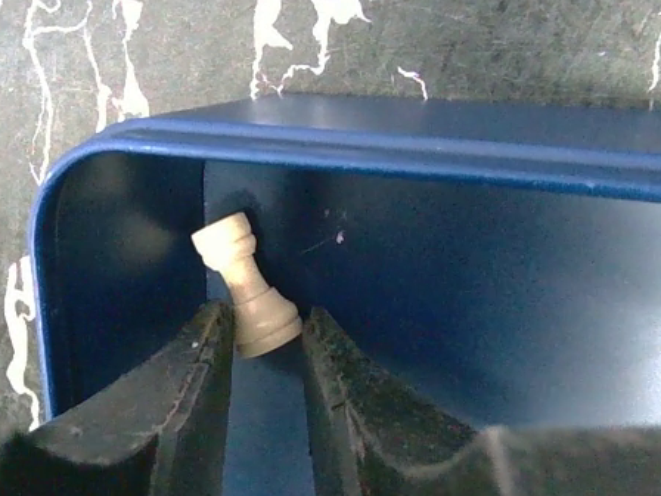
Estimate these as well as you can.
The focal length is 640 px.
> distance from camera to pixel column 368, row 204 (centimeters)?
13.9
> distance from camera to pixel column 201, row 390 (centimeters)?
9.2
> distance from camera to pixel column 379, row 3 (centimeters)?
12.8
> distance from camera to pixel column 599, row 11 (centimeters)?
11.6
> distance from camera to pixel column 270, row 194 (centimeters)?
14.6
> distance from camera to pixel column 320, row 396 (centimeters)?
10.4
